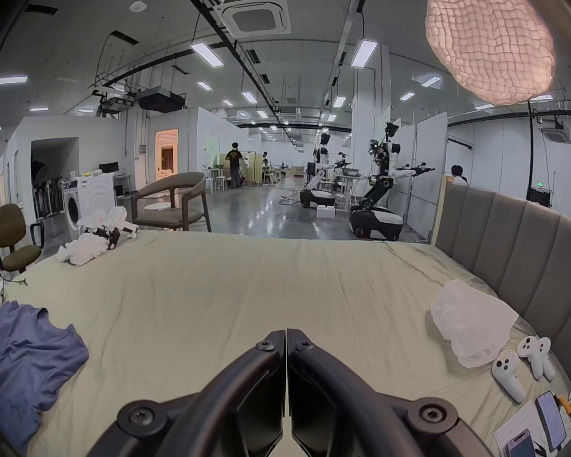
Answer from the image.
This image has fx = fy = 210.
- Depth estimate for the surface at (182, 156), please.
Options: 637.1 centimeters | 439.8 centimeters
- 637.1 centimeters
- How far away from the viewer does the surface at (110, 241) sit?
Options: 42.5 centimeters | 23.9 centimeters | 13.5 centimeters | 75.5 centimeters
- 75.5 centimeters
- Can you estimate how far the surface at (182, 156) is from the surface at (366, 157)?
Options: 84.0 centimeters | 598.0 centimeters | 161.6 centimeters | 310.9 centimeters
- 598.0 centimeters
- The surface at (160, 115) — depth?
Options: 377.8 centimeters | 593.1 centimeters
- 593.1 centimeters
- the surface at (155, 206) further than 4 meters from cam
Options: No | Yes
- No
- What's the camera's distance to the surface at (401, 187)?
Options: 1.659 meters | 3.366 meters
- 3.366 meters
